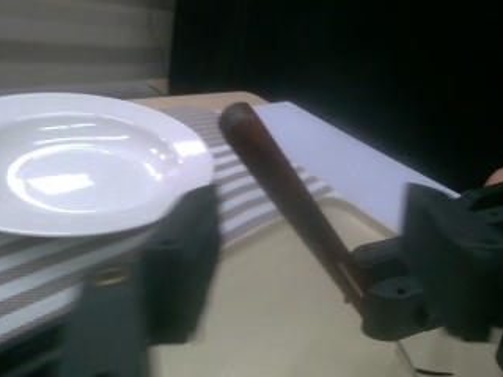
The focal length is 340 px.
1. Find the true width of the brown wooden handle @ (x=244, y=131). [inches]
0.4 in.
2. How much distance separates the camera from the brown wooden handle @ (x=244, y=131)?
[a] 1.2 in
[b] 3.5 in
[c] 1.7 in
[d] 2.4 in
b
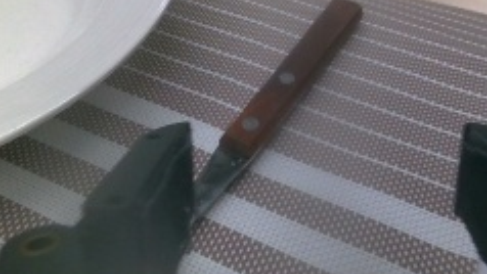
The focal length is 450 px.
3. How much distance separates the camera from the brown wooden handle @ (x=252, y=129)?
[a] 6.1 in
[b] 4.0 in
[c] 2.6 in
a
